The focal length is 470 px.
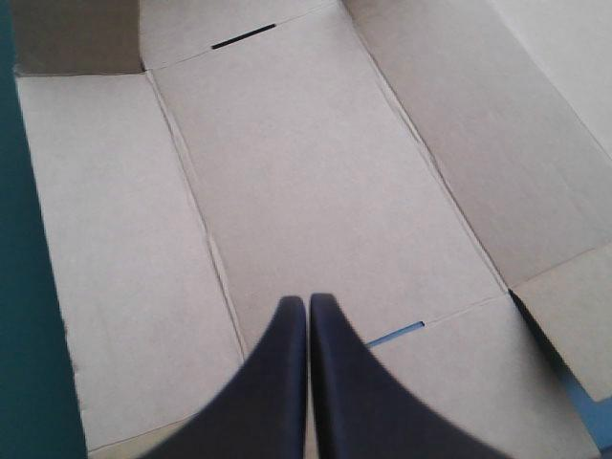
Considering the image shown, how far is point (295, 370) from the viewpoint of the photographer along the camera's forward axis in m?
0.08

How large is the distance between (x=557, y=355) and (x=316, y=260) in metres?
0.16

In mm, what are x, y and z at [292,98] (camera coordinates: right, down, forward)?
(-8, -85, 375)

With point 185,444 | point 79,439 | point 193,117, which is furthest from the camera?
point 193,117

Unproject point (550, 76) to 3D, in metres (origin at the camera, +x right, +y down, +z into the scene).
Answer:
(0.186, -0.097, 0.359)

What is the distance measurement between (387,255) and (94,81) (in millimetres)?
273

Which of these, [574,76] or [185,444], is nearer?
[185,444]

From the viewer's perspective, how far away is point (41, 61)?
0.36 m

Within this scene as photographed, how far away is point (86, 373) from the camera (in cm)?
28.7

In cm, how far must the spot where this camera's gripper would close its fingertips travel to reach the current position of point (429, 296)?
20.9

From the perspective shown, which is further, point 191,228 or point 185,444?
point 191,228

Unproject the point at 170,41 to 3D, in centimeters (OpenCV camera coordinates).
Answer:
(-11.3, -14.1, 40.7)

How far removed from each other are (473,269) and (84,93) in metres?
0.32

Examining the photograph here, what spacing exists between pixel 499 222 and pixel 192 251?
0.21 metres

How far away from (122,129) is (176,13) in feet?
0.40

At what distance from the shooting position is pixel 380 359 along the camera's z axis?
300 millimetres

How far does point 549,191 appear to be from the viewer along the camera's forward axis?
32.7 cm

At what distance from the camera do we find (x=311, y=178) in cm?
34.9

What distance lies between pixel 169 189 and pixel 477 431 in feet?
0.85

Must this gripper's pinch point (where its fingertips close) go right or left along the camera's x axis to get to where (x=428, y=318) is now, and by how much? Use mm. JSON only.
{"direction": "right", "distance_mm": 80}

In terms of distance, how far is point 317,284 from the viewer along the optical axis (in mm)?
320

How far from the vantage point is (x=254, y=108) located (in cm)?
37.5

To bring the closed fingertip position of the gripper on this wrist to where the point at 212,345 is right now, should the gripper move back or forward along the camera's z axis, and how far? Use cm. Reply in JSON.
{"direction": "forward", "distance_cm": 19.0}

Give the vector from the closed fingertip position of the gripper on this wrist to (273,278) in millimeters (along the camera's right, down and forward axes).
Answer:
(-21, 19, 205)

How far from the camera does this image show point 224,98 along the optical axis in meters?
0.38

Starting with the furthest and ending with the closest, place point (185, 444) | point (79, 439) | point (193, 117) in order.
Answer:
1. point (193, 117)
2. point (79, 439)
3. point (185, 444)

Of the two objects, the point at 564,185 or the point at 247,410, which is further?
the point at 564,185
